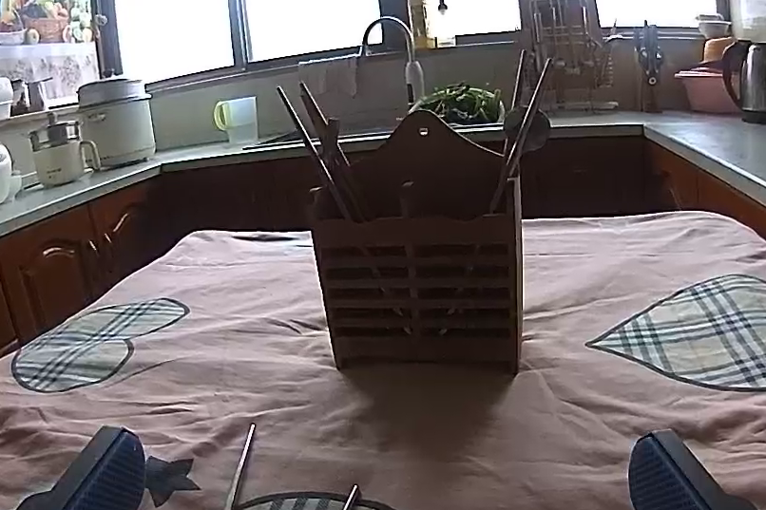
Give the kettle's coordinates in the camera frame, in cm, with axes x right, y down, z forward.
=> (101.8, -44.8, 130.5)
